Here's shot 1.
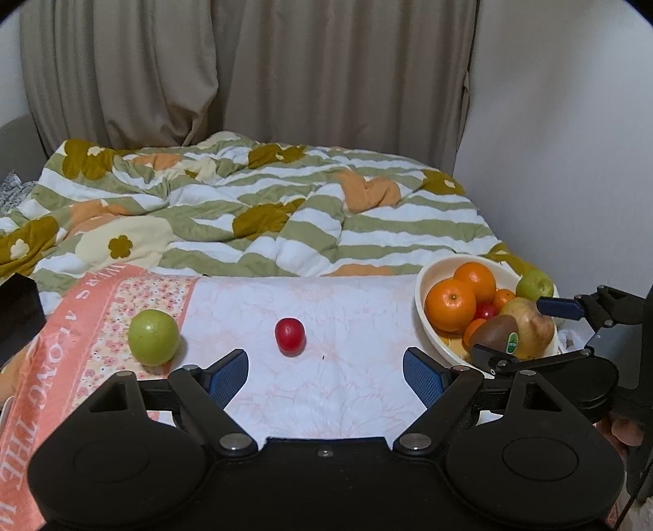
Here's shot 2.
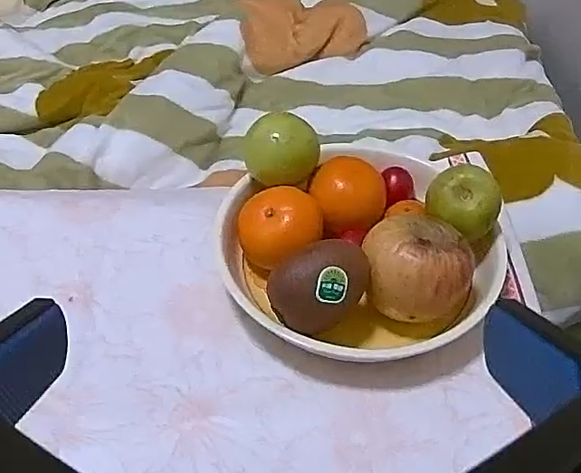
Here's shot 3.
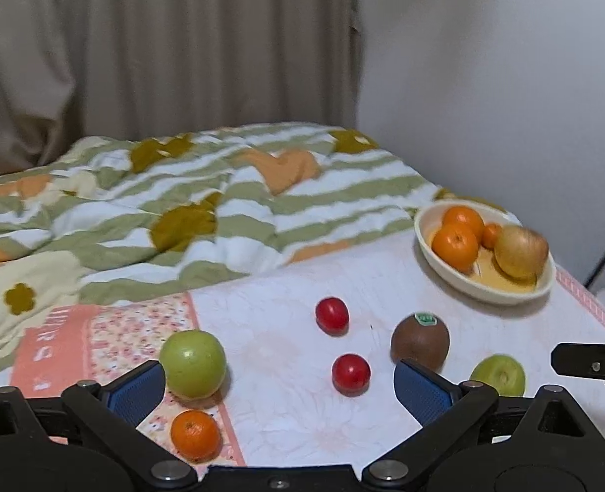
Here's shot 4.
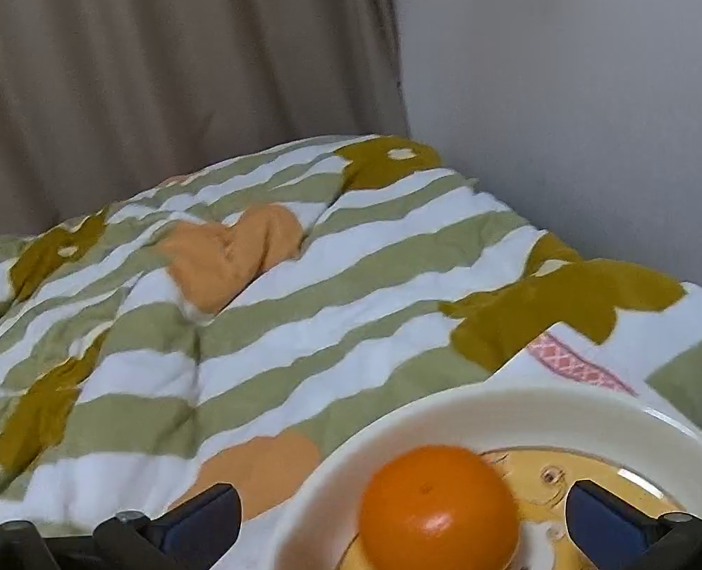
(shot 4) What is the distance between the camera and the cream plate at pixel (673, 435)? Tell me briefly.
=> About 184 mm from the camera.
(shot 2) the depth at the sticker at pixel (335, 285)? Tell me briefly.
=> 387 mm from the camera.
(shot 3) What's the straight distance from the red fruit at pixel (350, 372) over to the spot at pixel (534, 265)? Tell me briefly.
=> Close to 275 mm.
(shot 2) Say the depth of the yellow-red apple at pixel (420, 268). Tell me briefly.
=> 401 mm.
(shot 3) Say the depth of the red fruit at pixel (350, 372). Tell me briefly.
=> Approximately 281 mm.
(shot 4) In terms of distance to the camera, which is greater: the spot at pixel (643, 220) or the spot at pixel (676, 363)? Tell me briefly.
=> I'd go with the spot at pixel (643, 220).
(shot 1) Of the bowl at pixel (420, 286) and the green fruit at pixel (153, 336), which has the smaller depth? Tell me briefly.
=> I'd say the green fruit.
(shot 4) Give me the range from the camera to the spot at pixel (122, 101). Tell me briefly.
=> Roughly 1081 mm.
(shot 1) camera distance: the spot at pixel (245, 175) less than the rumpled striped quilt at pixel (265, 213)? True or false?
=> False.
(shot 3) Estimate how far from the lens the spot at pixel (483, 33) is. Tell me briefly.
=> Close to 847 mm.
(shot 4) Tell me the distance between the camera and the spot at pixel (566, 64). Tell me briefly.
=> It's 724 mm away.
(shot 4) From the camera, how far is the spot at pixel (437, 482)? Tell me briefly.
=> I'd estimate 166 mm.
